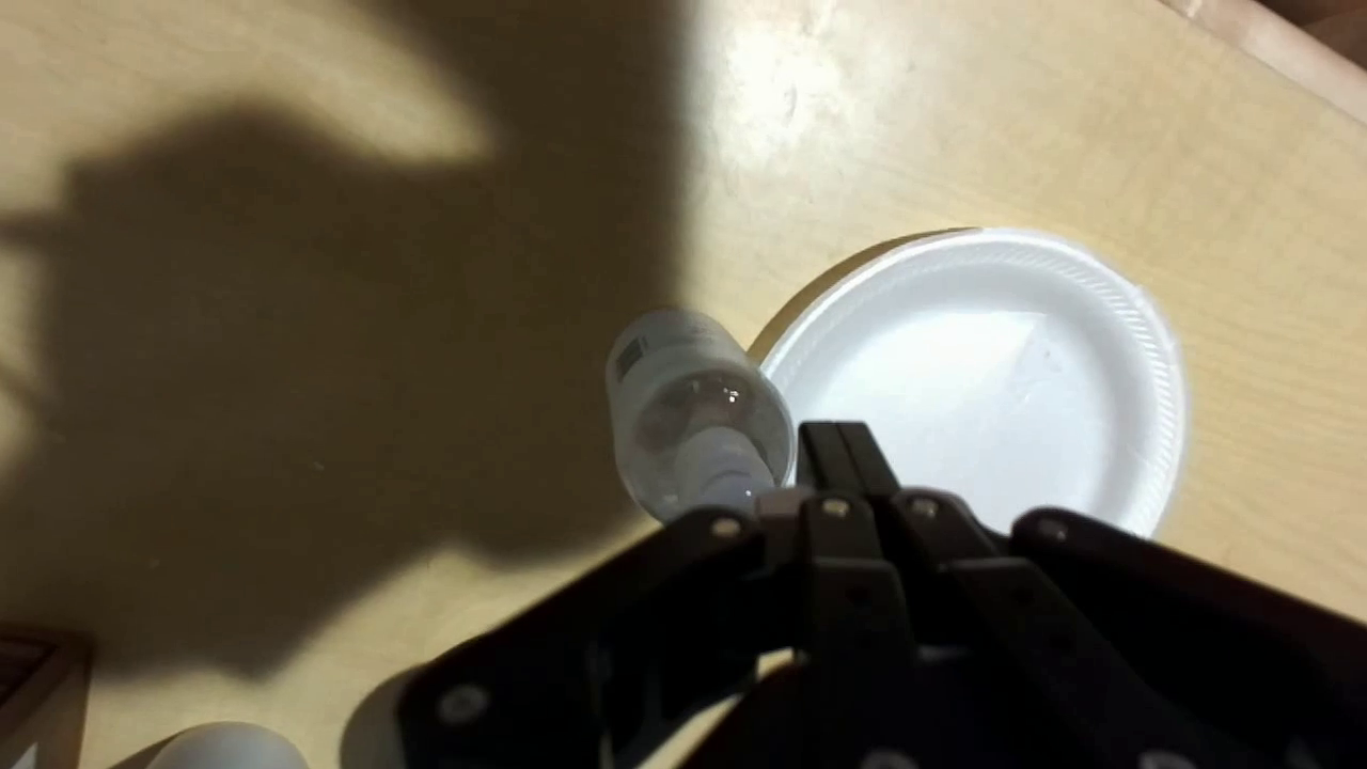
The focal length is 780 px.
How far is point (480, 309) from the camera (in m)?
0.32
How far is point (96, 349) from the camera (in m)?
0.30
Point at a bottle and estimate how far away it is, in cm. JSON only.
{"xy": [705, 452], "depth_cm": 22.3}
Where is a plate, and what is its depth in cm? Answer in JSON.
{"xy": [985, 345], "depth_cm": 35.5}
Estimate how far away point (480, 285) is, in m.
0.32
